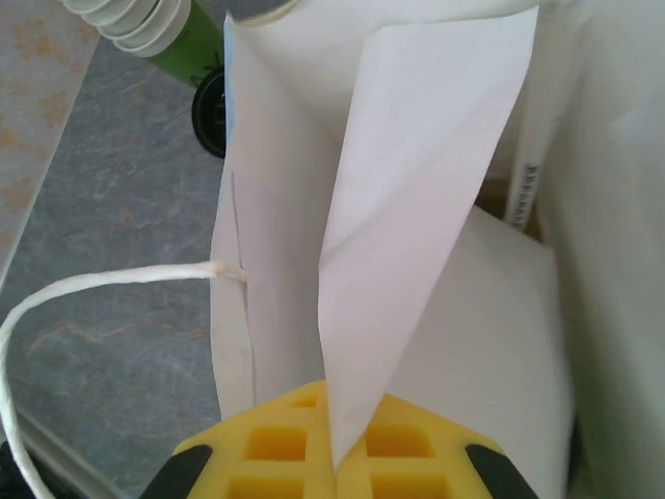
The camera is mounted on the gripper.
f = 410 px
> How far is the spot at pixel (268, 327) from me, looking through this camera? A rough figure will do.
12 centimetres
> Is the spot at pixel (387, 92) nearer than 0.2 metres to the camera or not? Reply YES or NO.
YES
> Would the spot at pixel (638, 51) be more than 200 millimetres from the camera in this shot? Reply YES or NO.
NO
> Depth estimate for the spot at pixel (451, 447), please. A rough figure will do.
6 centimetres
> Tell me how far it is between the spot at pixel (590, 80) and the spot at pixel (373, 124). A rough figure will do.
9 centimetres
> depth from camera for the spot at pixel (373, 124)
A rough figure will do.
9 centimetres
